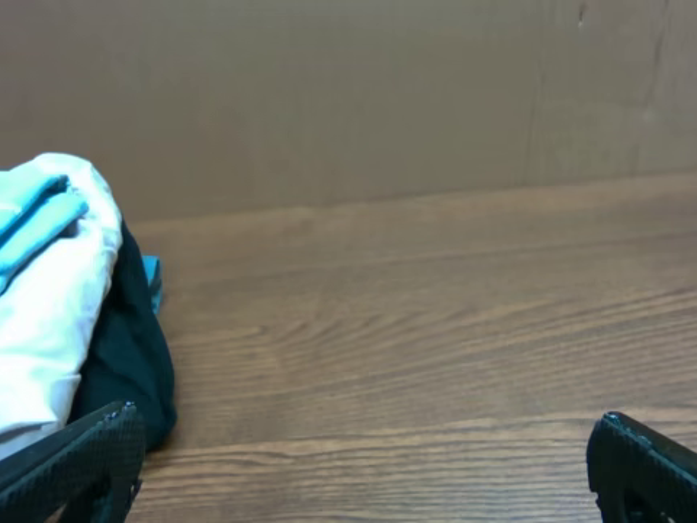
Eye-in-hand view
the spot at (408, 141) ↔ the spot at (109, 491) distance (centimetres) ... 55
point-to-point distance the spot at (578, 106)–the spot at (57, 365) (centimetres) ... 59
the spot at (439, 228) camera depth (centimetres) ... 53
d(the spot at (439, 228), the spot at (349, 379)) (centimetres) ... 25
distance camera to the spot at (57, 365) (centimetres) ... 25
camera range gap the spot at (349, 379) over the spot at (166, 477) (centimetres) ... 5
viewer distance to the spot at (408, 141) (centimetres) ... 58
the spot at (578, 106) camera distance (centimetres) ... 57
